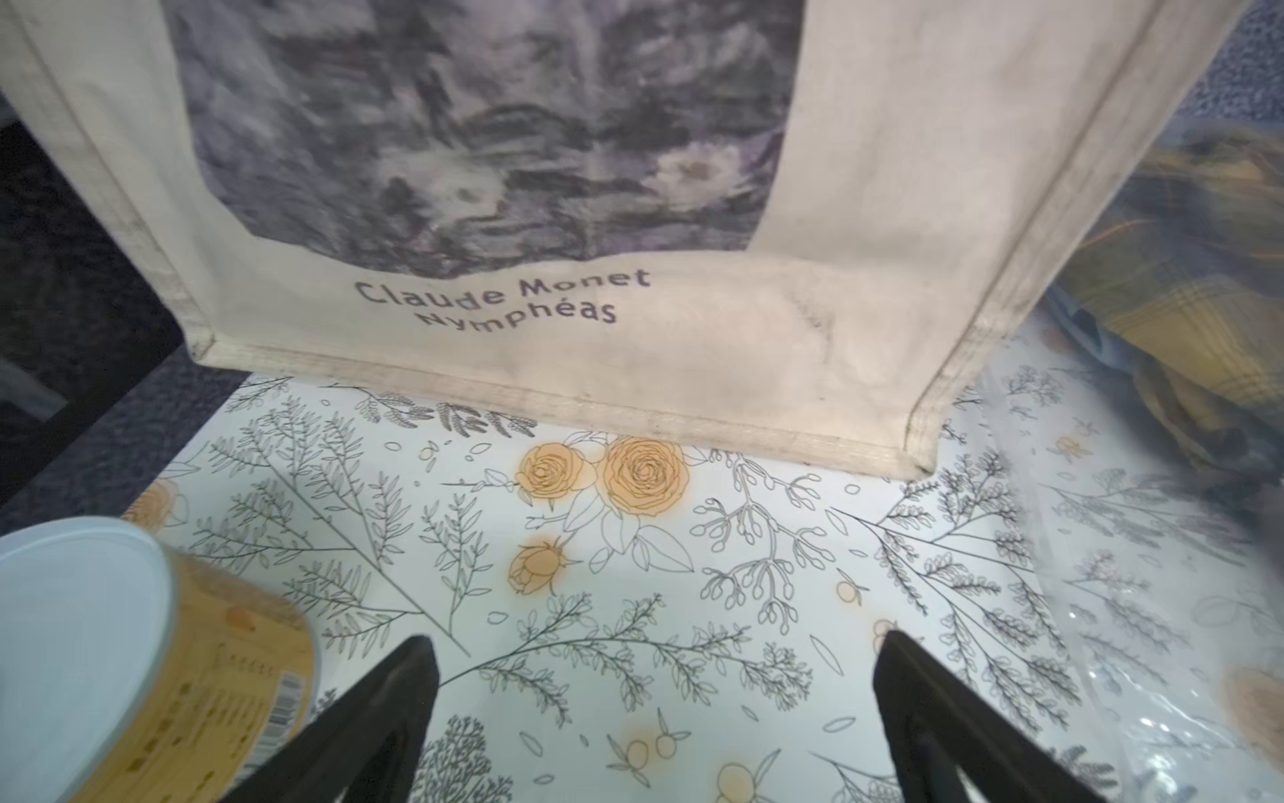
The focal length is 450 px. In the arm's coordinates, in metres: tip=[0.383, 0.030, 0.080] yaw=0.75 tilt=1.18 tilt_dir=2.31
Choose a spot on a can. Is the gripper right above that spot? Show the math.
Can: pixel (158, 664)
Spot straight below the gripper: (648, 708)
Gap right in the picture: about -0.110 m
Gap up in the picture: about 0.000 m
Picture right, in the arm's axes = (cos(yaw), sin(yaw)) = (cos(0.75), sin(0.75)) = (0.732, 0.682)
Picture up, in the arm's axes = (-sin(yaw), cos(yaw)) = (-0.682, 0.732)
Move = gap right * picture right + gap up * picture up = -0.110 * (0.732, 0.682) + 0.000 * (-0.682, 0.732) = (-0.081, -0.075) m
New position = tip + move = (0.383, 0.030) + (-0.081, -0.075) = (0.302, -0.045) m
Length of the move = sqrt((-0.081)^2 + (-0.075)^2) = 0.110 m
Lined up (within 0.02 m)? 0.110 >= 0.02, so no
